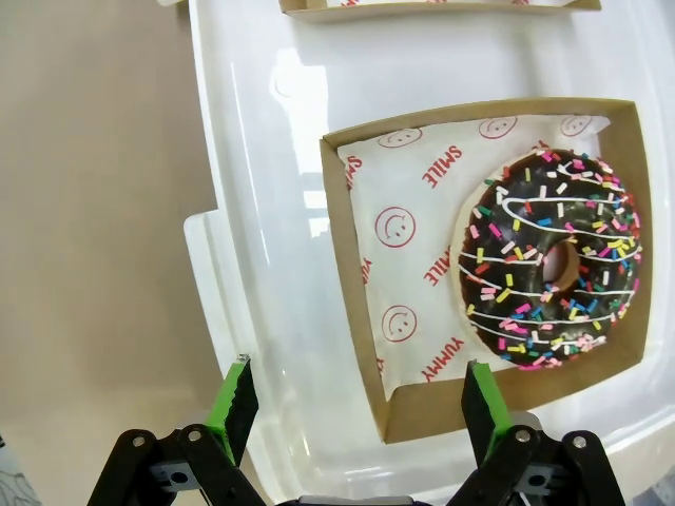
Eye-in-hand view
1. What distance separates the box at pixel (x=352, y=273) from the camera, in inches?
about 6.2 in
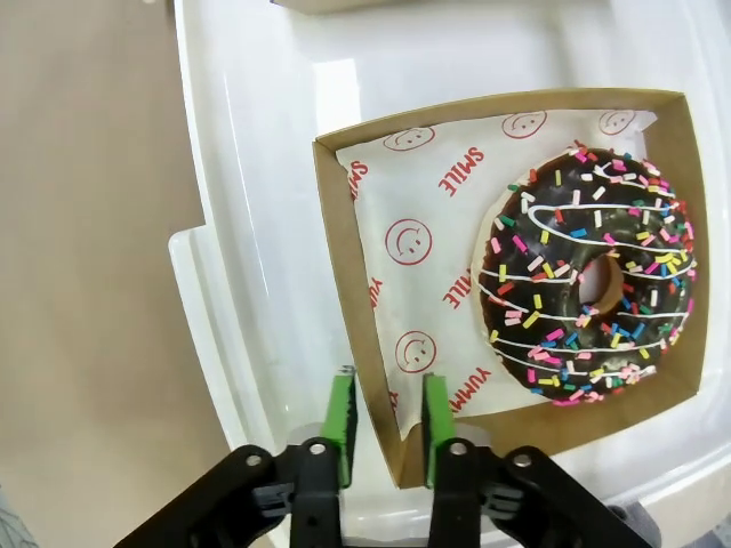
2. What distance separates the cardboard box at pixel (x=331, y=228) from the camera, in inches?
about 5.3 in
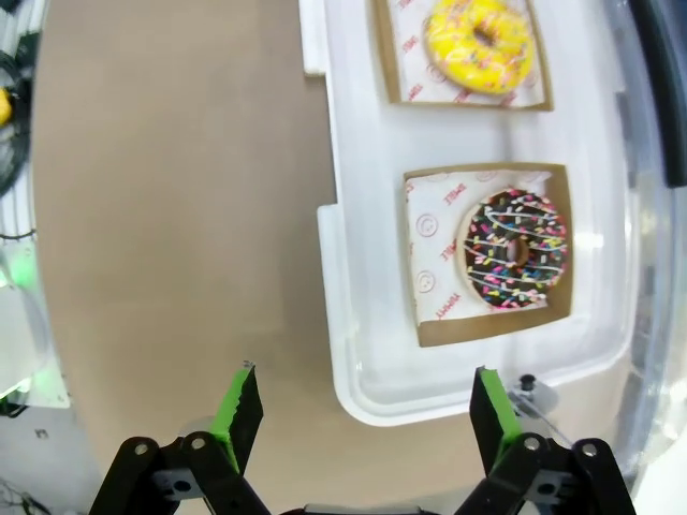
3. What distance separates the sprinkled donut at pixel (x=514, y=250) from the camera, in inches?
about 11.0 in
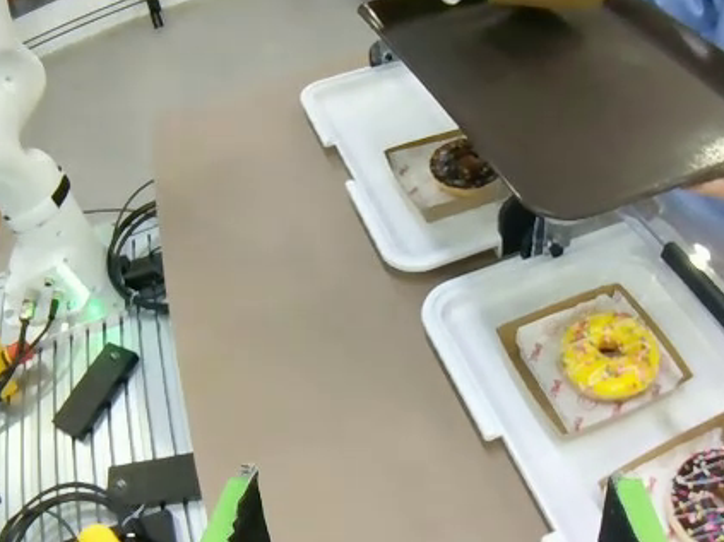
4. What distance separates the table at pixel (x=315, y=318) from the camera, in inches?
about 26.0 in
